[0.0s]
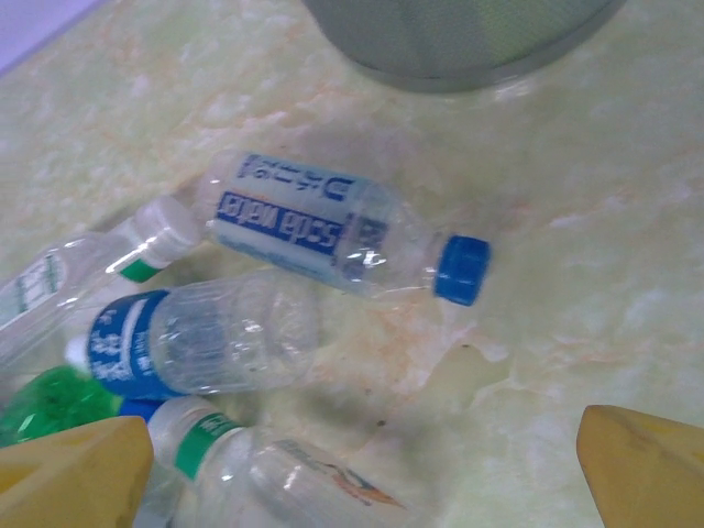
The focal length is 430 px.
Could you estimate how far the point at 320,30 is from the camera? 305 millimeters
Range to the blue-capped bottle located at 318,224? 207 millimeters
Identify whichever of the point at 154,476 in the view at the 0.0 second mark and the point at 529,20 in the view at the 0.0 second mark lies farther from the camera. the point at 154,476 in the view at the 0.0 second mark
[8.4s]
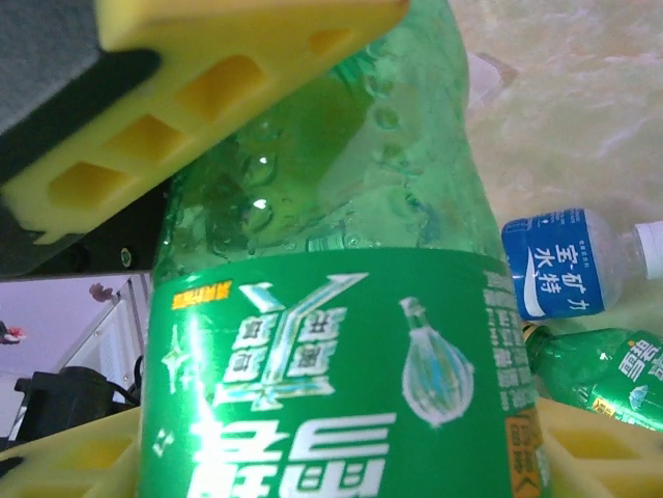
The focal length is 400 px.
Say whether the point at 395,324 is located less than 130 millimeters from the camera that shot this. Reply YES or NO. YES
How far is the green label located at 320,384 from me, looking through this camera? 50 millimeters
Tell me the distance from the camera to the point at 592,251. 211 millimeters
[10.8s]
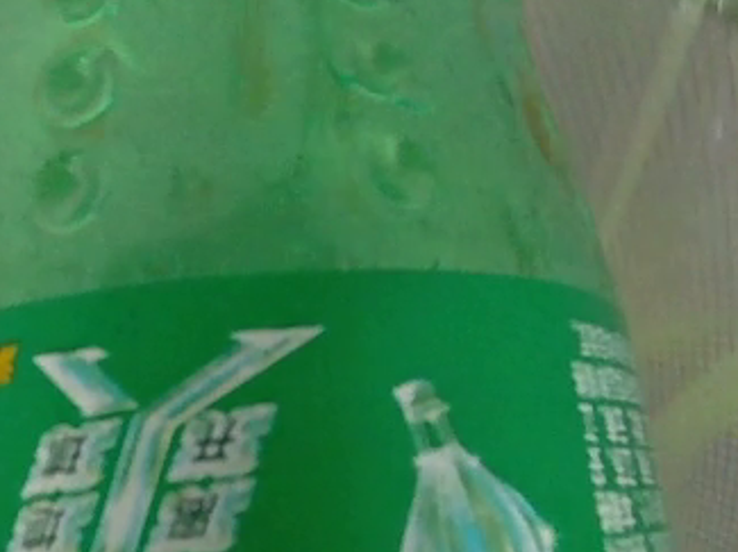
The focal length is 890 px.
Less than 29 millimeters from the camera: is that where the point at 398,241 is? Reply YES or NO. NO
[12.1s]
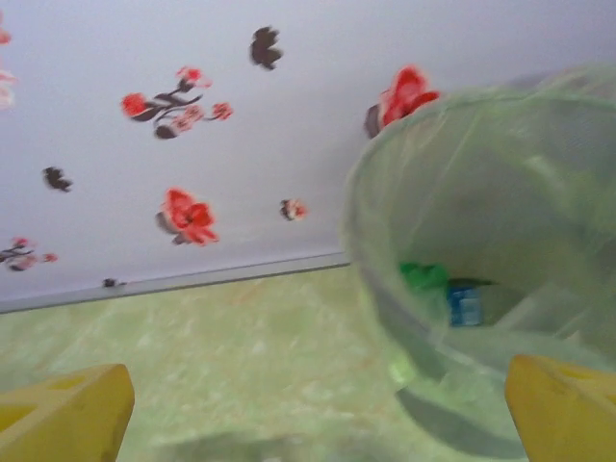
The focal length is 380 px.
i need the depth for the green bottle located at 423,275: 414 millimeters
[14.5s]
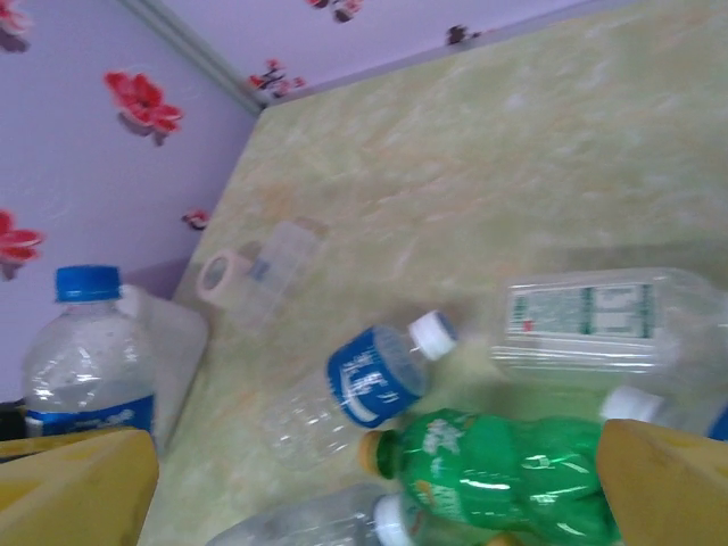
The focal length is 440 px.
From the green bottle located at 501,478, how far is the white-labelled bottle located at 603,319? 95 millimeters
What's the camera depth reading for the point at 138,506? 88 millimeters
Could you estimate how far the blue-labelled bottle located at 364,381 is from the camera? 297 millimeters
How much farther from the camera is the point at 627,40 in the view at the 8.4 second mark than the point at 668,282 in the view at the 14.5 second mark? 104 millimeters
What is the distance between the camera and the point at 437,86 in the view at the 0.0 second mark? 255 millimeters
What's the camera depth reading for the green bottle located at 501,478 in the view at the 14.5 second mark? 221 millimeters
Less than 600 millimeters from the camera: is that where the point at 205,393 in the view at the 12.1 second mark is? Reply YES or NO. YES
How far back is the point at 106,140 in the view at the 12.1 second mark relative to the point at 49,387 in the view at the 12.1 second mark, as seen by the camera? 372 millimeters
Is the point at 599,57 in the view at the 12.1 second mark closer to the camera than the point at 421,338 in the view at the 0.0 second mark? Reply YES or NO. NO
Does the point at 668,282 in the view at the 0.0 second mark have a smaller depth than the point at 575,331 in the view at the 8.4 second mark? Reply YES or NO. YES
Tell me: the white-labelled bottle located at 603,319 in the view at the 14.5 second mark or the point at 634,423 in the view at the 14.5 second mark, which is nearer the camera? the point at 634,423 in the view at the 14.5 second mark
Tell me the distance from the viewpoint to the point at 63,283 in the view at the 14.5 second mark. 224 millimeters
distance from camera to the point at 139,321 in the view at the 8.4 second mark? 583 millimeters
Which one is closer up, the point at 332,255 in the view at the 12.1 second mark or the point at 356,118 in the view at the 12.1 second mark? the point at 356,118 in the view at the 12.1 second mark
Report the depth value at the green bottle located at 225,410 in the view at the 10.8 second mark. 55 millimeters
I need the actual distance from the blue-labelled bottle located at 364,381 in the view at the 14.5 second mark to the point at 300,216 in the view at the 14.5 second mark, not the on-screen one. 285 millimeters
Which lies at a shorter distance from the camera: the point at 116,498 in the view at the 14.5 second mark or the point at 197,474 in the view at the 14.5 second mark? the point at 116,498 in the view at the 14.5 second mark
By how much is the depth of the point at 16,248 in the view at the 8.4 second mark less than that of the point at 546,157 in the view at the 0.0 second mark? 168 millimeters
